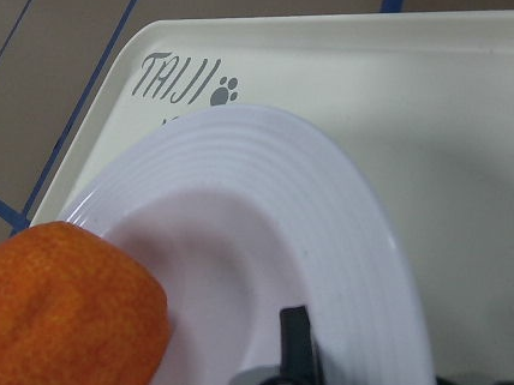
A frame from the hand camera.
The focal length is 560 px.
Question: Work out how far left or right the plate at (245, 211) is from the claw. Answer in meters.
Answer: left: 0.020 m

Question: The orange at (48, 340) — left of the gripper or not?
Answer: yes

